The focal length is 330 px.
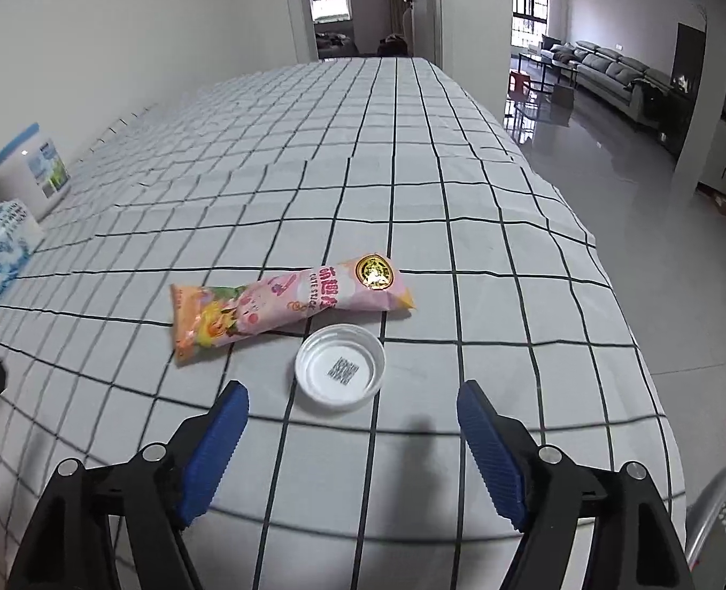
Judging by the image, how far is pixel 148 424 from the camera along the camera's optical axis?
0.135 m

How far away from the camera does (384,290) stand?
0.159 m

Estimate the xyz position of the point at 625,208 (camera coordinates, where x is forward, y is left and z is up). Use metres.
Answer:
(1.493, -1.614, 0.549)

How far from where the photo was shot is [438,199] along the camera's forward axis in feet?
0.769

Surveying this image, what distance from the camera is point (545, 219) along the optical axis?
0.214 metres

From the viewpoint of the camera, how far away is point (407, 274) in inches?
7.46

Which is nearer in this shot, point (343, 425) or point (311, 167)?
point (343, 425)

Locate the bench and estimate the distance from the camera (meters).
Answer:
[511,211], 0.220 meters

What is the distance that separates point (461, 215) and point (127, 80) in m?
1.022

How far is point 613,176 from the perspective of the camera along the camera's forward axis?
1.753 metres

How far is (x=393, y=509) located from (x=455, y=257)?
14.5 cm

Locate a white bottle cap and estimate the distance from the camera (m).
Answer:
(340, 366), 0.154 m

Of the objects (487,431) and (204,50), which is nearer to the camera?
(487,431)

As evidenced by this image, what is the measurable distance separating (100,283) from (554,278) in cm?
33.9

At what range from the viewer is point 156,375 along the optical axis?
0.507 feet

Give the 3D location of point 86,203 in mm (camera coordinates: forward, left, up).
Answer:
(329, 389, 136)

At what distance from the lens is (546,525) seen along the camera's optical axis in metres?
0.047

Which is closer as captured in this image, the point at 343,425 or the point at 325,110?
the point at 343,425

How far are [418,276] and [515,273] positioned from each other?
6.0 centimetres
